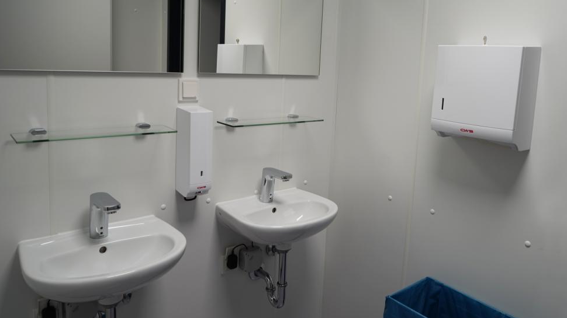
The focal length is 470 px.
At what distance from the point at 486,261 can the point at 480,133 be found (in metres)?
0.49

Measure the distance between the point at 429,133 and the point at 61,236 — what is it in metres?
1.37

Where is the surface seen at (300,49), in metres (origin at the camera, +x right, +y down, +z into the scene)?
(0.07, -0.48, 2.05)

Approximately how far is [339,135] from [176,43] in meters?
0.91

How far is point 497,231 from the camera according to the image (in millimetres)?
1639

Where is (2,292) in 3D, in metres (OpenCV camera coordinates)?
(-0.87, 0.41, 1.43)

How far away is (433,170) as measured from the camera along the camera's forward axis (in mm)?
1831

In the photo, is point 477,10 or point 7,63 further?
point 477,10

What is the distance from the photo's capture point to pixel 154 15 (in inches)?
62.9

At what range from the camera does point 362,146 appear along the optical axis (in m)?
2.11

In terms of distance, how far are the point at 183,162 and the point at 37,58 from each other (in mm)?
564

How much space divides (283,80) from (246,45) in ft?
0.81

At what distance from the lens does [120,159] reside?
1587mm

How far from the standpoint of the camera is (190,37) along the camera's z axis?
1.69 meters

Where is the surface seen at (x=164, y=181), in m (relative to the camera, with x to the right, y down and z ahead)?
(-0.44, 0.08, 1.70)

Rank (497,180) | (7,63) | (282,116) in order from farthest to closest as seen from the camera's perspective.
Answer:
(282,116) → (497,180) → (7,63)

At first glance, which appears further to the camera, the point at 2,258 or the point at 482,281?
the point at 482,281

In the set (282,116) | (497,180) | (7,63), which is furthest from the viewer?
(282,116)

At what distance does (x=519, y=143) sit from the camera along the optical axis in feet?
4.84

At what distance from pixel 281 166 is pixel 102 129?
0.82m

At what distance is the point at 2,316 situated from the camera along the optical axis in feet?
4.72

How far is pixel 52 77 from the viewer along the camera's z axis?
1415 mm

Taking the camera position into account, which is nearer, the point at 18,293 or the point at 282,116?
the point at 18,293
